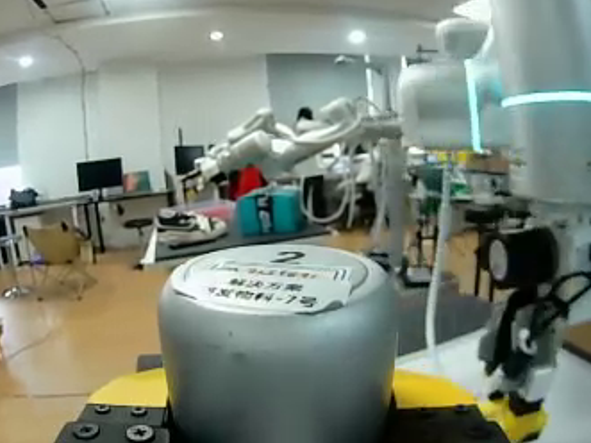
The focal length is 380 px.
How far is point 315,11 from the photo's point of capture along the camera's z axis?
3.63 meters

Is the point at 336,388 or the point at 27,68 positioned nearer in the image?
the point at 336,388

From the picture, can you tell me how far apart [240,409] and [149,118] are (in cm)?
493.5

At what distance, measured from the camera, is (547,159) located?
0.22 m

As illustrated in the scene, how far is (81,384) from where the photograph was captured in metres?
1.69

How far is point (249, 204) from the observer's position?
1507mm

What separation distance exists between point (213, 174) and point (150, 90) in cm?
349.5

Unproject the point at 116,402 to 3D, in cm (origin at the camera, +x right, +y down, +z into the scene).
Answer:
(-4.4, 4.5, 7.8)

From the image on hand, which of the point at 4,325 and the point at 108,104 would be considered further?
the point at 108,104

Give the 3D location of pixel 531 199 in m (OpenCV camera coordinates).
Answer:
(0.172, -0.015, 0.238)

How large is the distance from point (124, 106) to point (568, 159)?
194.59 inches

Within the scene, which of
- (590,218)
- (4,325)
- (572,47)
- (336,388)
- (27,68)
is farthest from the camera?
(27,68)

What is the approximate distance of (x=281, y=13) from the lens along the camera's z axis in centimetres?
352.6

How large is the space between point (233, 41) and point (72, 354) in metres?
3.83

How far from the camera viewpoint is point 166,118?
4.52 metres

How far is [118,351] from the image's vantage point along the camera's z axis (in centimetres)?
209.2

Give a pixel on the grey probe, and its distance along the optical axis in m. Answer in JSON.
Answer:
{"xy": [277, 306], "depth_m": 0.066}

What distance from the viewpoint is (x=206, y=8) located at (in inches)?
129.69
